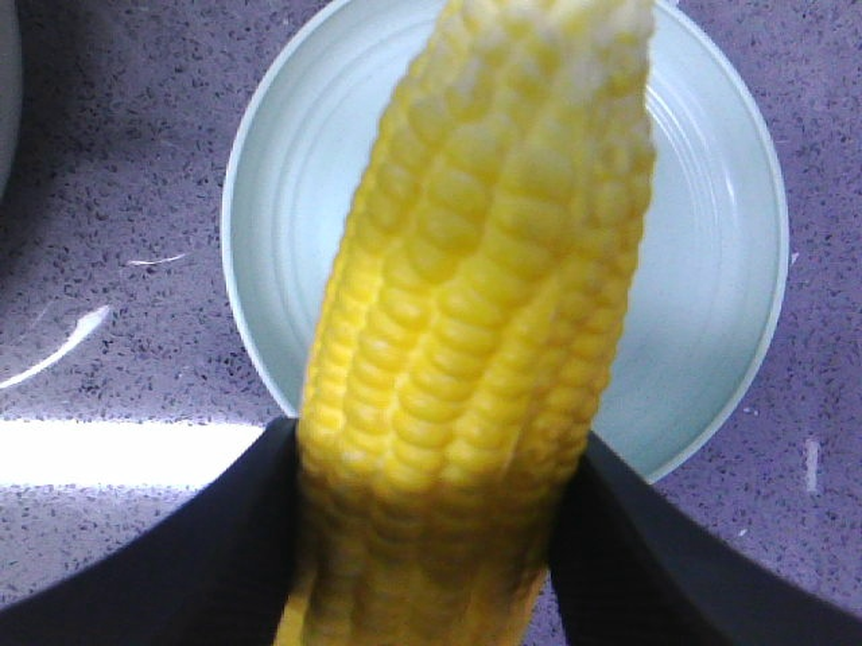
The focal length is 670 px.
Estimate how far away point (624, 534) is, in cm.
8.2
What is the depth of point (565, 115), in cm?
8.0
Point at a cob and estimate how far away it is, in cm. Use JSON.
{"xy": [472, 323], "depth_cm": 8.6}
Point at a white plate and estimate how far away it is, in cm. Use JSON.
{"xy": [707, 290], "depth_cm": 25.0}
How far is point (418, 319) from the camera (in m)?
0.088
